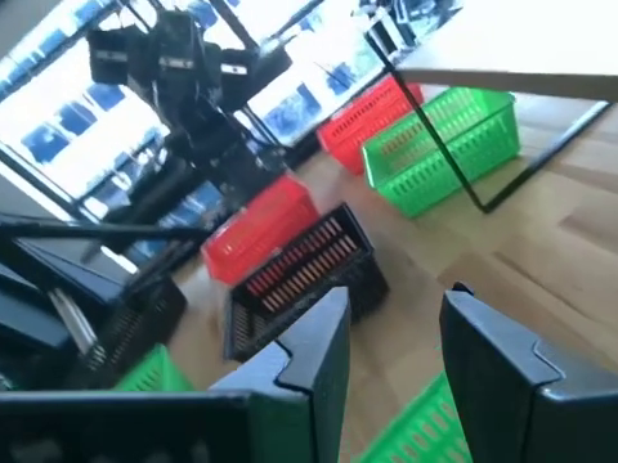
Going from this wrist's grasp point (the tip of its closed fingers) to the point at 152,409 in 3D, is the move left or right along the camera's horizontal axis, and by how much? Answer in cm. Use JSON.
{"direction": "left", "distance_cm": 3.6}

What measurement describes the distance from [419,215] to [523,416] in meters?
0.36

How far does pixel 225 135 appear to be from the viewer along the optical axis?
0.72 metres

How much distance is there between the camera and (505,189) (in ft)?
1.16

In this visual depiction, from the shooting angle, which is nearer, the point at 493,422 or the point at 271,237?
the point at 493,422

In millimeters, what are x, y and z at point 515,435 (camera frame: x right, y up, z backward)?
(33, -33, -63)

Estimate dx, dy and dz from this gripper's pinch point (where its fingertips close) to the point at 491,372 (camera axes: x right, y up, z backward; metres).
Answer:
(0.009, -0.007, 0.035)

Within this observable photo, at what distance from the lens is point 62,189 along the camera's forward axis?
10.989 ft

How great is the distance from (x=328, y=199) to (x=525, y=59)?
0.41 meters

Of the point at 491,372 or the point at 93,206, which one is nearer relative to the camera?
the point at 491,372

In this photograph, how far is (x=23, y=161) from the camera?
3208 mm

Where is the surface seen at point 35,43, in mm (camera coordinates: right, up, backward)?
(-1796, 1248, -2977)

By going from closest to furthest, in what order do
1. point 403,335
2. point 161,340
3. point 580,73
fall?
1. point 580,73
2. point 403,335
3. point 161,340

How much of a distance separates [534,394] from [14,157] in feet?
12.40

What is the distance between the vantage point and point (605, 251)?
250 mm

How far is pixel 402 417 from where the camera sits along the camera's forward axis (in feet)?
0.65

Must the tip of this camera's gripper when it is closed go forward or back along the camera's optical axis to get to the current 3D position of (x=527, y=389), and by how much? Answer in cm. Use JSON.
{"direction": "back", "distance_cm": 4.8}

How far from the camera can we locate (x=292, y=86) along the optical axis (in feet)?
10.67

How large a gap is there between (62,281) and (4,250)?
0.09 metres

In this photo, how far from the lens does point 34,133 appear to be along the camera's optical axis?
3.19 metres

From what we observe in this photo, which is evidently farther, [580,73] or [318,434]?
[580,73]

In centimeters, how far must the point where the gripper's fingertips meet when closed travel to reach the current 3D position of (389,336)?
22.9

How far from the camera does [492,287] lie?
29.1cm

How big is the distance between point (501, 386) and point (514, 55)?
0.18 metres

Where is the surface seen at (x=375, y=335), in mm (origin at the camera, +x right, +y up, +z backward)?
(54, -84, -335)

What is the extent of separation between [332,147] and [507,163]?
0.25 m

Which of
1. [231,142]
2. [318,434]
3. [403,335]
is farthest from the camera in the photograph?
[231,142]
